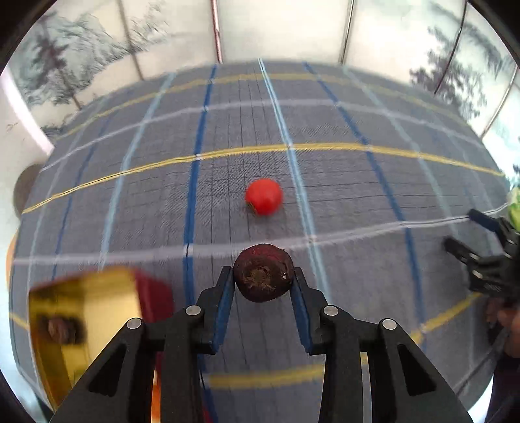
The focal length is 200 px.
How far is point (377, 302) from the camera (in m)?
0.139
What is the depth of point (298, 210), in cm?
17.9
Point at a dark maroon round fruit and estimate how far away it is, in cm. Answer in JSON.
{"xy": [263, 277], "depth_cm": 10.5}
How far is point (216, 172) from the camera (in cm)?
19.9
